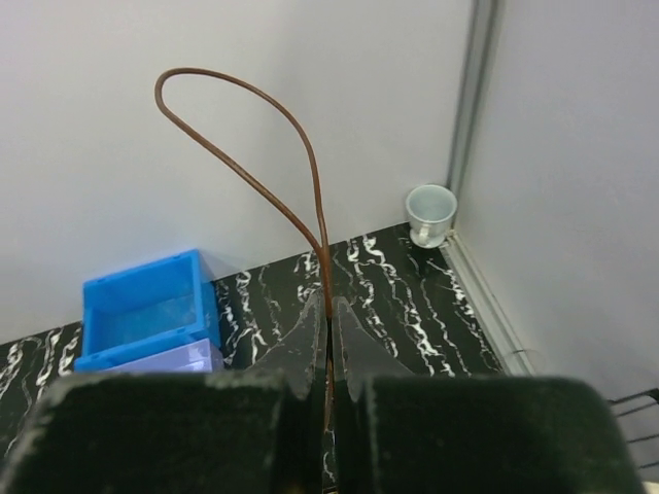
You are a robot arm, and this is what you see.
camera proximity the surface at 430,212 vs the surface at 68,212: The surface at 68,212
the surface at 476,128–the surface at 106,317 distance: 728 millimeters
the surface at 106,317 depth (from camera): 752 millimeters
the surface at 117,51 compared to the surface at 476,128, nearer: The surface at 117,51
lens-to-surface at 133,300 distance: 744 millimeters
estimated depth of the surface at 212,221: 663 millimeters
